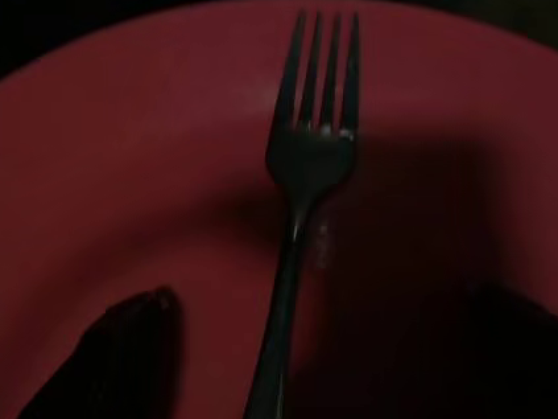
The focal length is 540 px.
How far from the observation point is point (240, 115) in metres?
0.134

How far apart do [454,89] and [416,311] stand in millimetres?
54

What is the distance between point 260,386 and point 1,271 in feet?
0.213

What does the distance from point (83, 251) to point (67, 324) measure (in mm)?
16

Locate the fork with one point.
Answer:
(309, 169)

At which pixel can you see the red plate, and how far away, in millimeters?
(11, 217), 120 millimeters

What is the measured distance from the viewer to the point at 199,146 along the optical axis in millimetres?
134

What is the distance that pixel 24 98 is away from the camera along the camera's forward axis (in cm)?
13.0

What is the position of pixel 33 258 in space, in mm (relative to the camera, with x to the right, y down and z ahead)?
(-54, 11, 117)

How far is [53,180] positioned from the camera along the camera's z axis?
0.124 meters

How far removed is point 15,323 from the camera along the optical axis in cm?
11.1

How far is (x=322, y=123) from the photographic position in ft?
0.399

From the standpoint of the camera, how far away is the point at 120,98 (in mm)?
134

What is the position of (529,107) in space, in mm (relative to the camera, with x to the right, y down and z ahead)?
(59, -24, 125)

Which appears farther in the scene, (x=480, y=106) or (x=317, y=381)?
(x=480, y=106)

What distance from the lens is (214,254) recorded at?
0.403 feet

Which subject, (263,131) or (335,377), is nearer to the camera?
(335,377)
